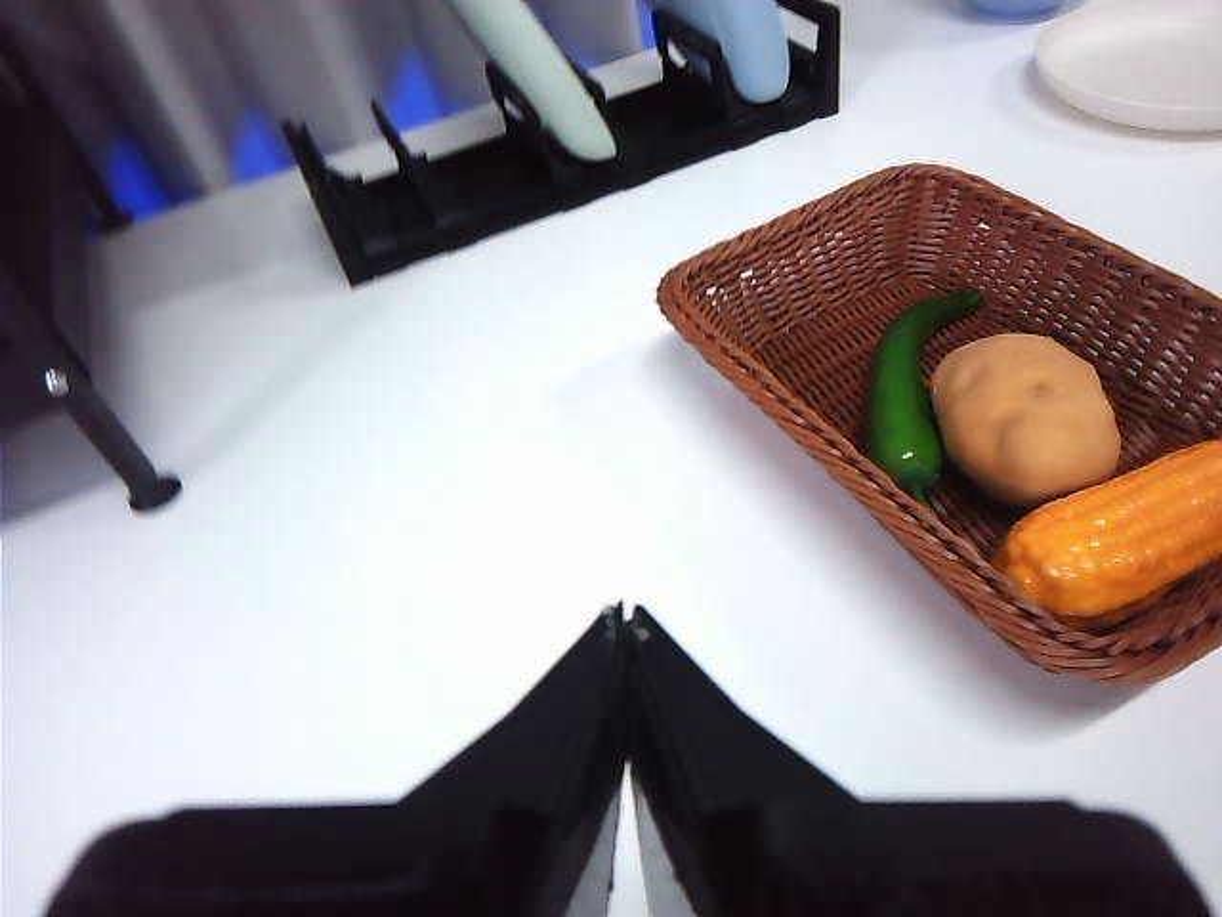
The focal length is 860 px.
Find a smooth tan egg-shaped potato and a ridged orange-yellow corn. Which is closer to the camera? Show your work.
Smooth tan egg-shaped potato: at (1022, 417), depth ~ 34.1 cm
Ridged orange-yellow corn: at (1119, 539), depth ~ 30.9 cm
Compare the depths: 30.9 < 34.1
Answer: ridged orange-yellow corn
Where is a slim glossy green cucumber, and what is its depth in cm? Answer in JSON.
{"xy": [905, 402], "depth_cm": 39.5}
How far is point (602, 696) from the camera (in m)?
0.100
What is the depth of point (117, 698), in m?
0.401
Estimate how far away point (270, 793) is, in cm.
35.8
